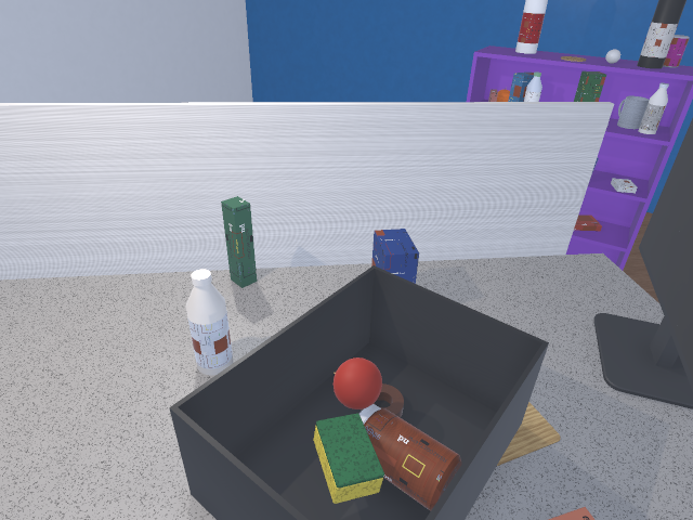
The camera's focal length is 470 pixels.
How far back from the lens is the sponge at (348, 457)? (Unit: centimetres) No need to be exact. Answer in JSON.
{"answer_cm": 57}
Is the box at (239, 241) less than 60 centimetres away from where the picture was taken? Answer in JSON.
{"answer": false}
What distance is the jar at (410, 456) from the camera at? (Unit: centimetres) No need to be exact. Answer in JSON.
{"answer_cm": 60}
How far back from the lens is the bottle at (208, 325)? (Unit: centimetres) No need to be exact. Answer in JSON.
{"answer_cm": 76}
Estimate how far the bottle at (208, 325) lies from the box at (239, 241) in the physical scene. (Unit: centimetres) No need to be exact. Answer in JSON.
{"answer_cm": 26}
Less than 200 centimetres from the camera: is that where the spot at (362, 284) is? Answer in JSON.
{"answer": true}
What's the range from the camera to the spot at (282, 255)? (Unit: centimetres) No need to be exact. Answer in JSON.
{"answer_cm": 127}
